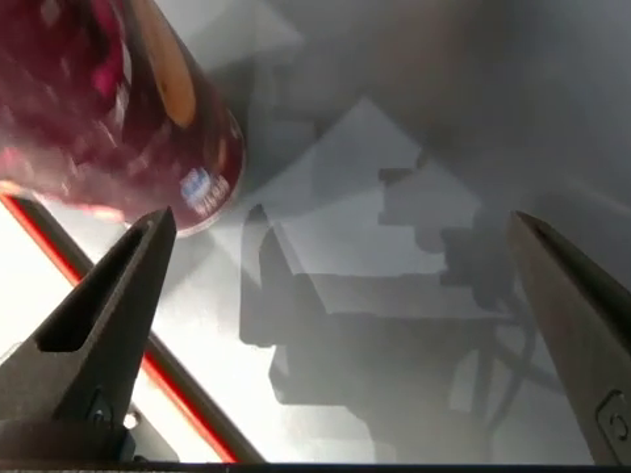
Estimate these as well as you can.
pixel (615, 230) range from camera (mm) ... 195
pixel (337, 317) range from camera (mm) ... 188
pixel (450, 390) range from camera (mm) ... 182
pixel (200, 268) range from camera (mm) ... 193
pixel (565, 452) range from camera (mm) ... 178
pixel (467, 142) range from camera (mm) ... 202
